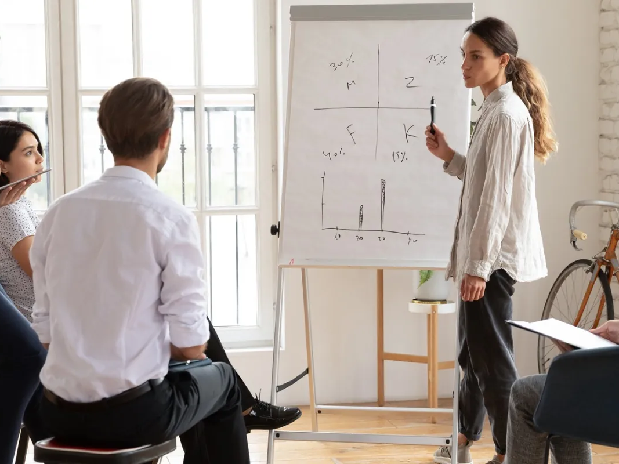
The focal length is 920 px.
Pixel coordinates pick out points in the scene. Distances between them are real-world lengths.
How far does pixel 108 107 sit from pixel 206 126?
229 centimetres

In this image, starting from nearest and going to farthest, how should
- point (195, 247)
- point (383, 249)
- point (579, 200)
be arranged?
point (195, 247) < point (383, 249) < point (579, 200)

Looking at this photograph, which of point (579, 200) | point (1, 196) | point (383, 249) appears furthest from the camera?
point (579, 200)

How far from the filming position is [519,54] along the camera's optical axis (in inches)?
161

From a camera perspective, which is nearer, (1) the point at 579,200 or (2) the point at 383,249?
(2) the point at 383,249

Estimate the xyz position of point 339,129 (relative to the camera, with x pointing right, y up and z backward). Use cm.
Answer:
(11, 36, -323)

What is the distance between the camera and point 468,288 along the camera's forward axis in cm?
272

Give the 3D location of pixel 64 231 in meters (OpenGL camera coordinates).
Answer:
(-0.47, 0.00, -1.82)

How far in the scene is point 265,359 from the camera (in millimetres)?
4109

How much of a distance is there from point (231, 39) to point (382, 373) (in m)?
1.63

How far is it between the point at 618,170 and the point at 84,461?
2939 mm

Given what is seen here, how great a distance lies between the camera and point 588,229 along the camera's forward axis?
13.7 feet

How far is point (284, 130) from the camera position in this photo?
13.4 ft

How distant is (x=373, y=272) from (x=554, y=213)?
2.88 feet

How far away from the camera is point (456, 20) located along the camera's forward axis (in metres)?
3.20

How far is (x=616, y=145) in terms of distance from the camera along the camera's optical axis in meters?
4.04

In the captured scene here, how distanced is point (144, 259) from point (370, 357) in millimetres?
2536

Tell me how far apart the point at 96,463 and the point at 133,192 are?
54 centimetres

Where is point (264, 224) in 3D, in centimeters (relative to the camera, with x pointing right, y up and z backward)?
(-20, 3, -418)

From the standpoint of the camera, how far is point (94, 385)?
1817mm

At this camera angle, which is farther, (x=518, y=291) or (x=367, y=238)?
(x=518, y=291)

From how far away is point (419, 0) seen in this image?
406 centimetres

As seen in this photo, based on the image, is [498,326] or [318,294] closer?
[498,326]
